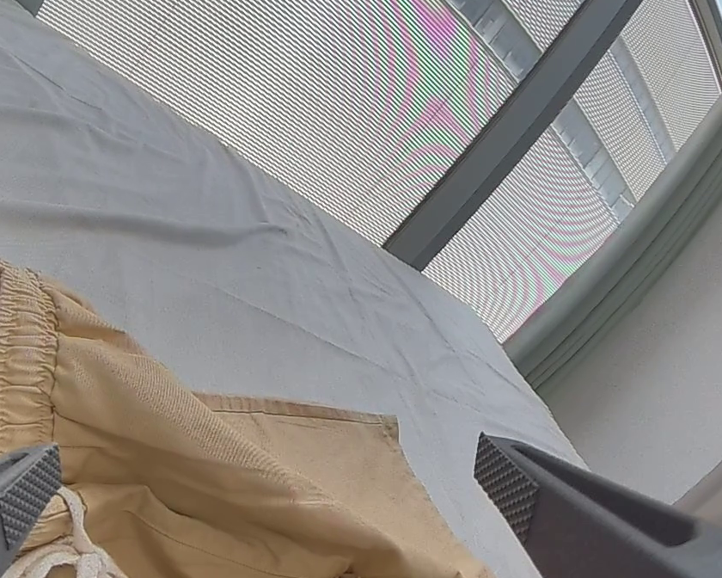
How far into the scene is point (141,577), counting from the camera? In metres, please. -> I'd estimate 0.187 metres.
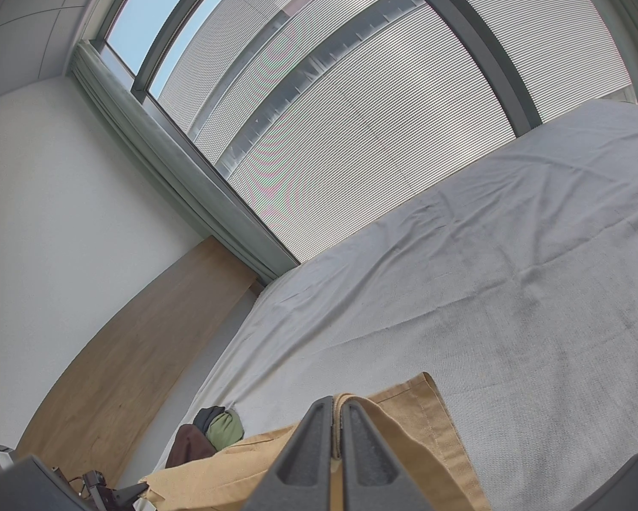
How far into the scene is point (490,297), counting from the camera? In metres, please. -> I'd estimate 0.260 metres.
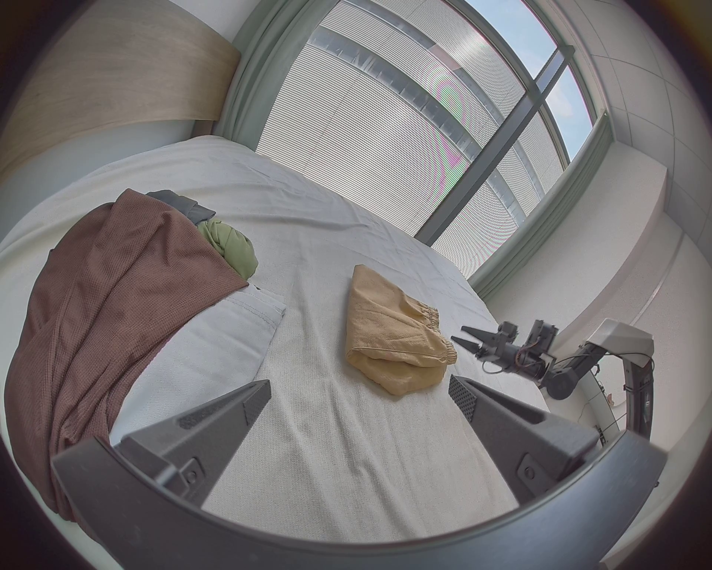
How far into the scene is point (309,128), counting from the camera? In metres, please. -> I'd estimate 0.893 metres.
